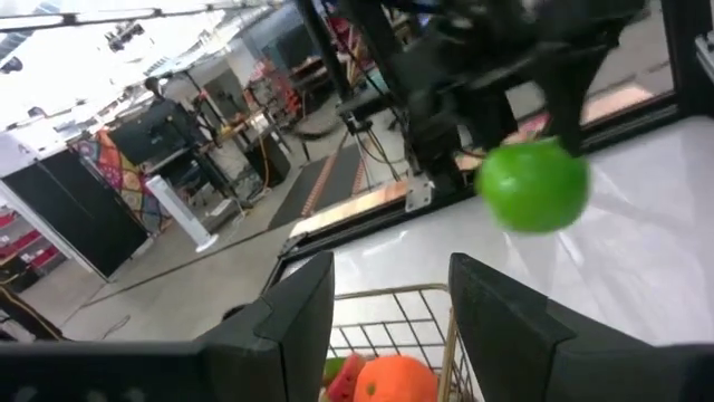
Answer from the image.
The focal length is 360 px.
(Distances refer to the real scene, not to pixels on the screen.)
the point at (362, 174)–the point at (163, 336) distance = 2.05m
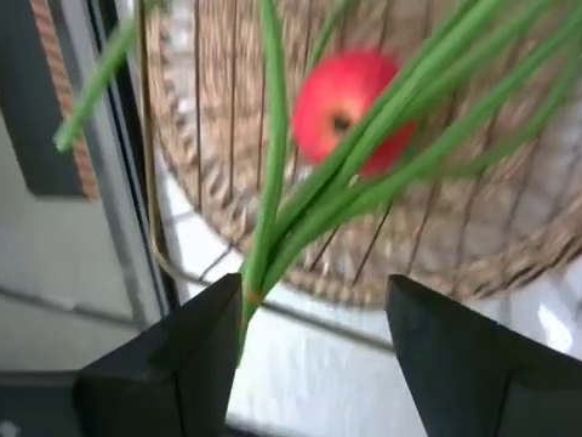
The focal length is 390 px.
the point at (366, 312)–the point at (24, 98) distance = 1.84m
